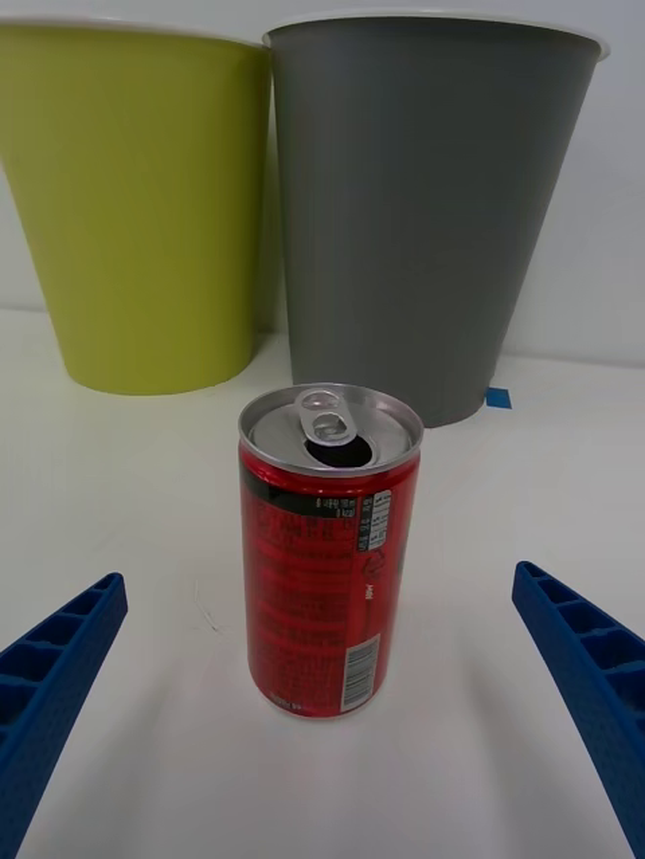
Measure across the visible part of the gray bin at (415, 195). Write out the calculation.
True size ≈ 17.0 cm
Opposite edges: (278, 156), (535, 239)
Apparent size = sqrt((535 - 278)^2 + (239 - 156)^2) = 270 px
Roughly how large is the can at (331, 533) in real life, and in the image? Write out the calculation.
True size ≈ 11.0 cm
Opposite edges: (331, 384), (331, 716)
Apparent size = 716 - 384 = 332 px
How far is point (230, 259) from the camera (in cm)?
38.0
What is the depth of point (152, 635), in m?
0.207
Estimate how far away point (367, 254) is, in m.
0.310
